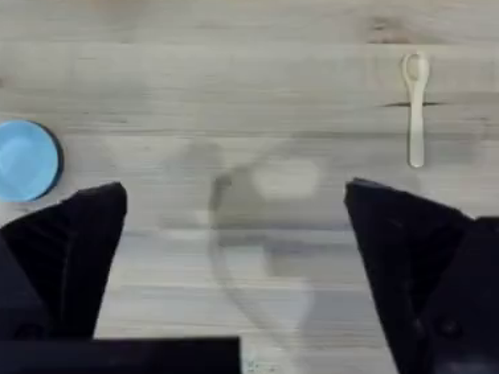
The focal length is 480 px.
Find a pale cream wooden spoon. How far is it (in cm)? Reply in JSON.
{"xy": [416, 74], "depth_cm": 46.1}
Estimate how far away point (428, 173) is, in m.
0.460
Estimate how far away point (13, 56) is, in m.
0.477
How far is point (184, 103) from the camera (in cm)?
47.0
